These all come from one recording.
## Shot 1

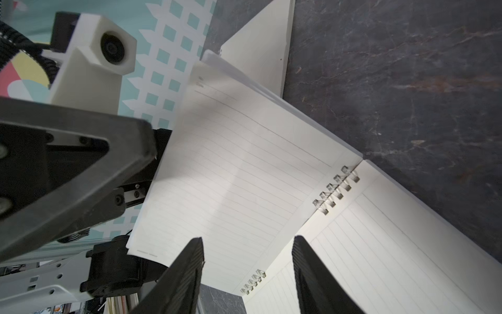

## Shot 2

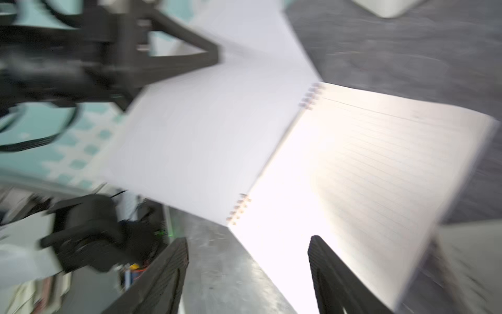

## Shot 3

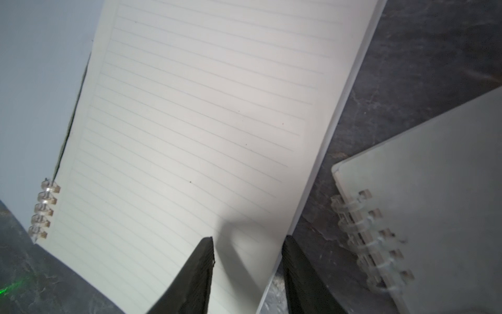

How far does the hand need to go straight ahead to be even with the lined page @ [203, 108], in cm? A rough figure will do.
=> 5 centimeters
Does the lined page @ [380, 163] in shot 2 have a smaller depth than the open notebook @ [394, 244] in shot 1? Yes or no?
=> No
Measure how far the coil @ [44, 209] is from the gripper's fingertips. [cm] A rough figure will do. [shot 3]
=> 19 centimeters
